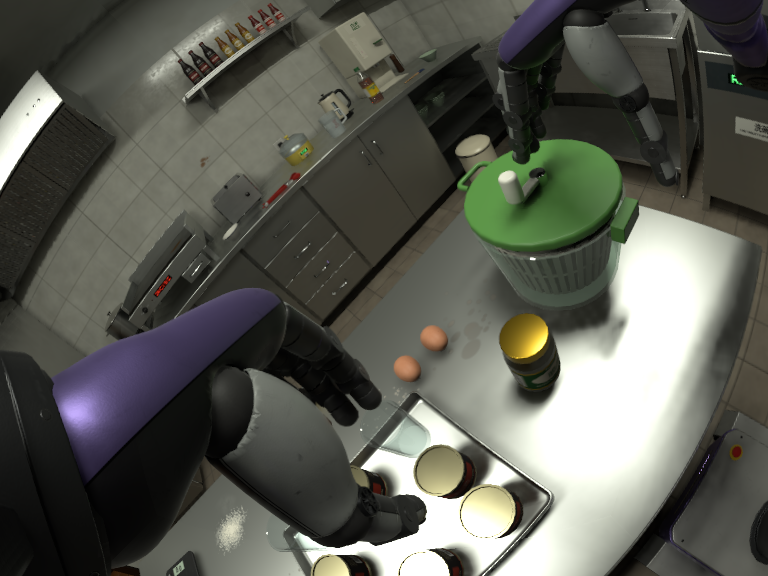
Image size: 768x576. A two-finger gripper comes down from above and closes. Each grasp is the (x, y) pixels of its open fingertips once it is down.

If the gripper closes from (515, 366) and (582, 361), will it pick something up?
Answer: No

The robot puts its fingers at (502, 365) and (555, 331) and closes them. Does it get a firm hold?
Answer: Yes

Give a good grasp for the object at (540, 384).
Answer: [[498, 362], [560, 333]]

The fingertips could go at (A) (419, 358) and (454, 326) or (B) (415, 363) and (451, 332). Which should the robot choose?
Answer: A

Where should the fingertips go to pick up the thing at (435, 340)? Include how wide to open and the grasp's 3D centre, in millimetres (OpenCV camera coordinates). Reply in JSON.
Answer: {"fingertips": [[424, 355], [451, 331]], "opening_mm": 63, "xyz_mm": [94, 97, 576]}

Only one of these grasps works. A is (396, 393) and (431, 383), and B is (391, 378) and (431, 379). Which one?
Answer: B

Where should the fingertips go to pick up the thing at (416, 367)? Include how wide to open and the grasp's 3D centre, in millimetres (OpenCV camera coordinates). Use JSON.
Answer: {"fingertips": [[400, 386], [424, 359]], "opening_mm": 63, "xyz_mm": [49, 147, 567]}

